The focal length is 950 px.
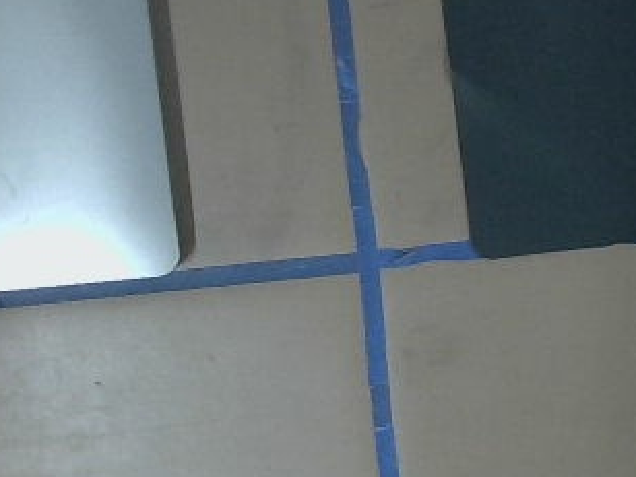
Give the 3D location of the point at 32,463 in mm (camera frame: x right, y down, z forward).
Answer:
(-141, 113, 499)

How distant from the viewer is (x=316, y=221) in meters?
0.468

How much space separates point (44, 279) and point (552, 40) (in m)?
0.269

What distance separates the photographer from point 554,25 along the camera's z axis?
0.442 meters

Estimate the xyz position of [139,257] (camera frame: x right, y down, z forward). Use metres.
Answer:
(-0.084, 0.009, 0.473)

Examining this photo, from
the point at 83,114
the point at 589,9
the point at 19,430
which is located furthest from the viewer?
the point at 19,430

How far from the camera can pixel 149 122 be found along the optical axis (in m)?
0.464

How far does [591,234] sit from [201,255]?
0.190 m

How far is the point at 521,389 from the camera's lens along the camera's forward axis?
46.8cm

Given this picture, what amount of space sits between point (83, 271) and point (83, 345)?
39mm

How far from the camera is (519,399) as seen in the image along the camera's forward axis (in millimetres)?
469

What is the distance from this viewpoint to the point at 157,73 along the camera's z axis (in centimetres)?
46.4

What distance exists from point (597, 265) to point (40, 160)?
0.271m

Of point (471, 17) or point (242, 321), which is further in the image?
point (242, 321)

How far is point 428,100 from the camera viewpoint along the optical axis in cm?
45.4

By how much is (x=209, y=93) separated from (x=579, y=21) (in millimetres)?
179

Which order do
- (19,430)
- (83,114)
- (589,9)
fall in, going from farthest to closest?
(19,430)
(83,114)
(589,9)

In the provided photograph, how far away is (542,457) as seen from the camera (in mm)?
472

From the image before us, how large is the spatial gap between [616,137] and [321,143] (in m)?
0.142

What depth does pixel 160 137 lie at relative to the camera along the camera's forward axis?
46.4cm

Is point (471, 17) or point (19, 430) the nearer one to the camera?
point (471, 17)

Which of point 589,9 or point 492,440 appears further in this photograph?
point 492,440

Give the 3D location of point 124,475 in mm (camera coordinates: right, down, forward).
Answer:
(-96, 119, 495)
